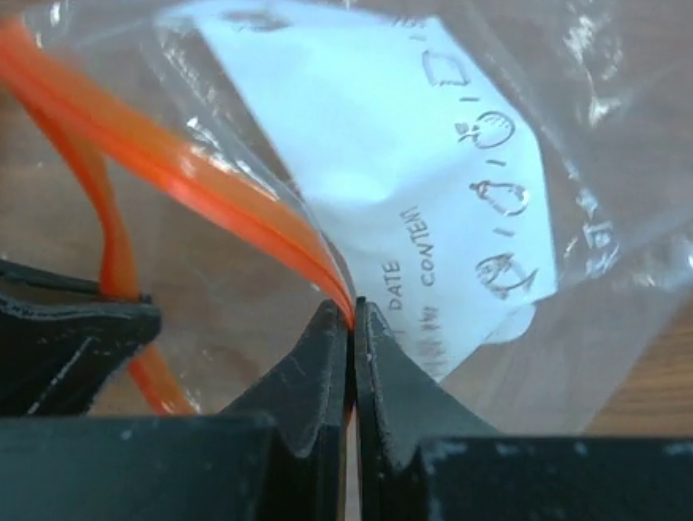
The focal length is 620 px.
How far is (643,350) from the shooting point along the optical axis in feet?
1.044

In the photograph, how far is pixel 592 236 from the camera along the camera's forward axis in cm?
30.9

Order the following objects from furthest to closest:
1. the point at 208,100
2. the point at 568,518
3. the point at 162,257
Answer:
the point at 162,257 > the point at 208,100 > the point at 568,518

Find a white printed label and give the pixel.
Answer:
[377, 136]

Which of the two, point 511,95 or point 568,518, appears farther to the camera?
point 511,95

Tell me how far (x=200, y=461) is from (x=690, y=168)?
342 millimetres

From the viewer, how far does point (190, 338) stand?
306mm

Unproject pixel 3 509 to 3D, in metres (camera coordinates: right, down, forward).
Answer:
(-0.017, 0.012, 0.031)

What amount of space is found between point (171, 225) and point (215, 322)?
5.2 centimetres

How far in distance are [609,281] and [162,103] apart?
23.6 centimetres

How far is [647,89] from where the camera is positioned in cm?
31.0

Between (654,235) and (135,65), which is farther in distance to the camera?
(654,235)

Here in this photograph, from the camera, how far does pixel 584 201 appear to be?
308mm

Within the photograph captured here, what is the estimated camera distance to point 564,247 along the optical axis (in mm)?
306

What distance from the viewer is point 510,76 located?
299 mm

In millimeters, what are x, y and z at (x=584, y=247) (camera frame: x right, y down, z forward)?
(119, -6, 309)

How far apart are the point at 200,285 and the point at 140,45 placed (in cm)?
11.6

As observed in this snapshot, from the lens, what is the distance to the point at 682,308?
1.044ft
